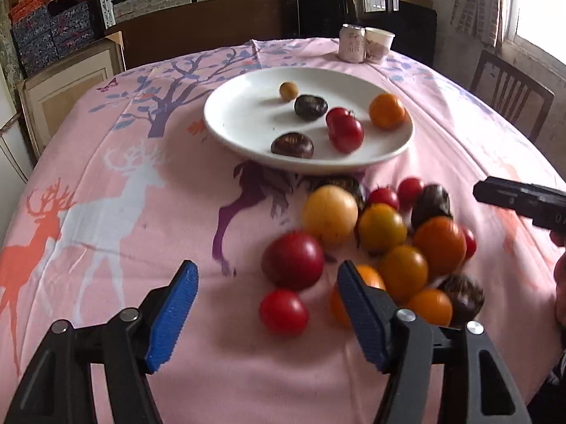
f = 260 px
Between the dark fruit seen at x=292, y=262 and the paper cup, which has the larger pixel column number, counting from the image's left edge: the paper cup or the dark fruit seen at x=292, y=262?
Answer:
the paper cup
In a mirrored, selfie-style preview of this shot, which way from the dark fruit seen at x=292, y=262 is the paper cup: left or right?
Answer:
left
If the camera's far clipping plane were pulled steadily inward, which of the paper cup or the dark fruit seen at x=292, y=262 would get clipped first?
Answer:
the paper cup
